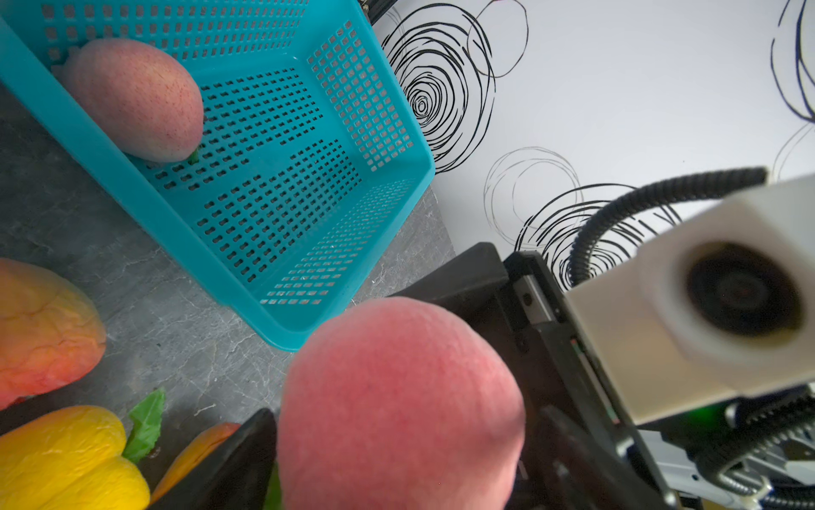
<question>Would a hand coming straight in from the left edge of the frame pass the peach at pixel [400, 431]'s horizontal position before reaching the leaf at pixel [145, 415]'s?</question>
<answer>no</answer>
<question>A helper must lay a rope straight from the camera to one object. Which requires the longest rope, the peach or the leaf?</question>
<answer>the leaf</answer>
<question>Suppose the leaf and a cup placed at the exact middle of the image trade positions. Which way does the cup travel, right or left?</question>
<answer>left</answer>
